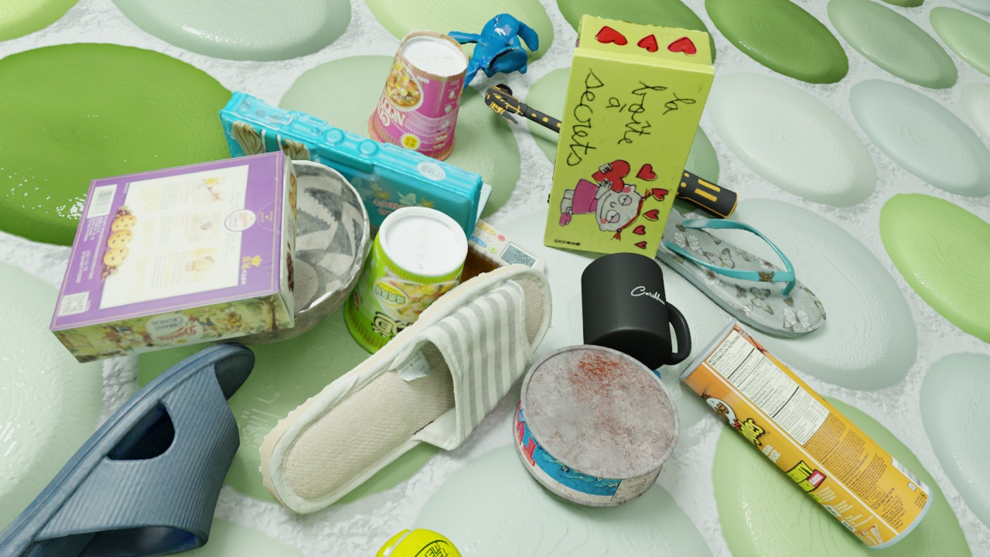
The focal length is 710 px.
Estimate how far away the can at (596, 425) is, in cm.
58.4
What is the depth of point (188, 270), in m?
0.479
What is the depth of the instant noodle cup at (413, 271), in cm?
59.2
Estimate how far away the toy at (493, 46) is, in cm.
84.7
